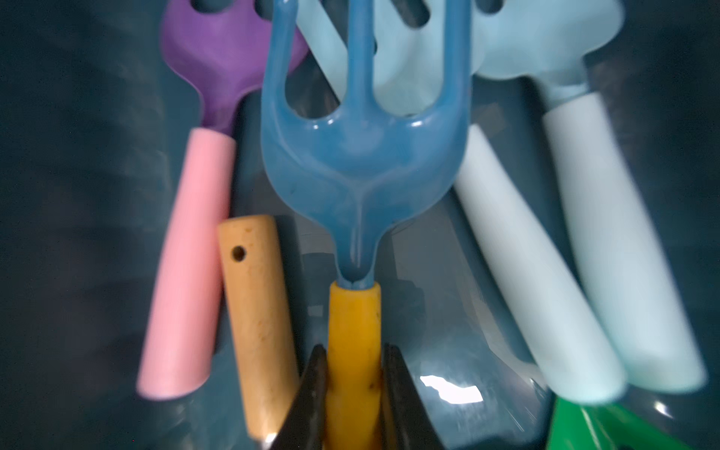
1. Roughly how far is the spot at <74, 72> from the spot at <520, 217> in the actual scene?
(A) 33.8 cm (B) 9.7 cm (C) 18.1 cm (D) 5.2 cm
C
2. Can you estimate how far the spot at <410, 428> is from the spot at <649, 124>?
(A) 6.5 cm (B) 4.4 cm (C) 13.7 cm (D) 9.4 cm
C
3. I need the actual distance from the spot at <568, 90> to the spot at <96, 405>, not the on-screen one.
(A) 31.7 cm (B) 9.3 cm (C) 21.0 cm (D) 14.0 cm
C
